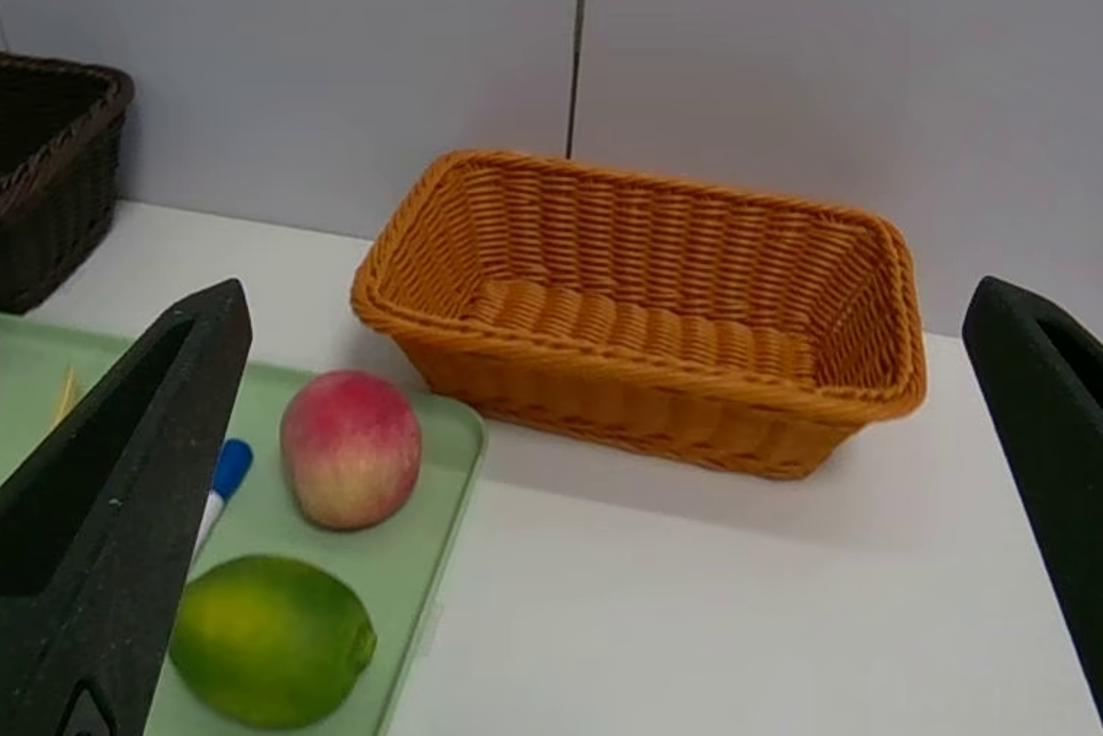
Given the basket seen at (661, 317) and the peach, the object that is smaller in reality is the peach.
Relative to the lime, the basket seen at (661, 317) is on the right in the image.
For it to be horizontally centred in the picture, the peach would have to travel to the right.
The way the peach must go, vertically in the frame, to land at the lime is down.
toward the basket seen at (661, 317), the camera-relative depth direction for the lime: farther
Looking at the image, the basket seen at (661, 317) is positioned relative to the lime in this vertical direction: up.
